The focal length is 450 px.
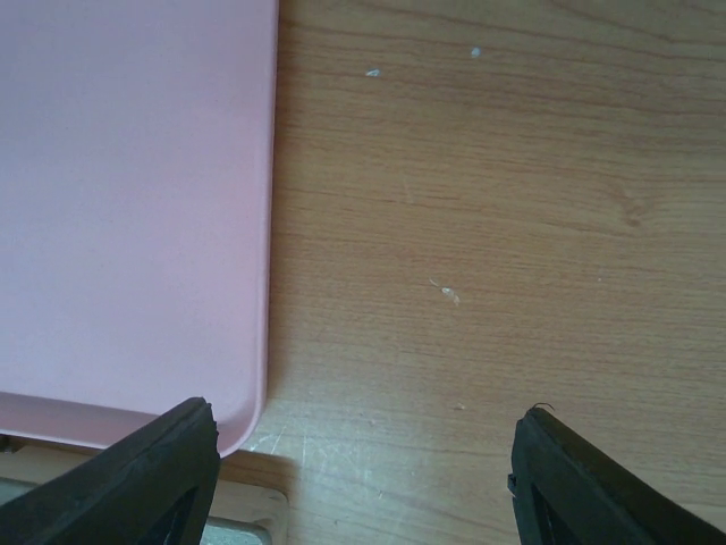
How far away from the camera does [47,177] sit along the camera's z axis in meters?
0.18

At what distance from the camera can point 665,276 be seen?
0.16 metres

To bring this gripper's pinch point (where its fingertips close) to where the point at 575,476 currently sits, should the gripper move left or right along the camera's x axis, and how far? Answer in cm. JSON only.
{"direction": "right", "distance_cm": 3.1}

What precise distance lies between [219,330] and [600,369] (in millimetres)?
150

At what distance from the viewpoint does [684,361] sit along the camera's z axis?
16.2cm

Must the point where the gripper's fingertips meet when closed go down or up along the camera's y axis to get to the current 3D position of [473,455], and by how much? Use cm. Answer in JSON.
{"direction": "down", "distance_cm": 4.1}

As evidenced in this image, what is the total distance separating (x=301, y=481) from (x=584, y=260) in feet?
0.49

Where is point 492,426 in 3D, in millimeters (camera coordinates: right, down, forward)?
(52, 62, 177)

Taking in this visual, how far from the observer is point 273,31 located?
14.7 cm

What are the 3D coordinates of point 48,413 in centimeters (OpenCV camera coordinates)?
(-14.2, 6.4, 19.7)

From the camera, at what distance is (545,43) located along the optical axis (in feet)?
0.48

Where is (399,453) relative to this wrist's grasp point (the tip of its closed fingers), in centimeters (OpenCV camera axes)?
(1.4, 4.2, 8.9)

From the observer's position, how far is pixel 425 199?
16.3 centimetres

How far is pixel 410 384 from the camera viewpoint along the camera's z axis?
7.01 inches

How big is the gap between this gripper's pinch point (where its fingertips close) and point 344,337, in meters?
0.08

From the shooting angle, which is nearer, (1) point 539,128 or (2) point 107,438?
(1) point 539,128

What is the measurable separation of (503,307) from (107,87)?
0.17 m

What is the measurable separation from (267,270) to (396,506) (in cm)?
11.5

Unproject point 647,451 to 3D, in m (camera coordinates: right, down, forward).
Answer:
(0.110, 0.069, 0.170)

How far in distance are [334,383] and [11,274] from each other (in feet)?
0.49

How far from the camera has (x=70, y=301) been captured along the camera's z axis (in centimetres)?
19.0

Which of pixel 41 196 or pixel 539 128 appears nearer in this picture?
pixel 539 128

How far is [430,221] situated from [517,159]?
1.47 inches

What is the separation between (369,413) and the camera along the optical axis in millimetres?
183

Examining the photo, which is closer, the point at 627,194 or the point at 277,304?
the point at 627,194
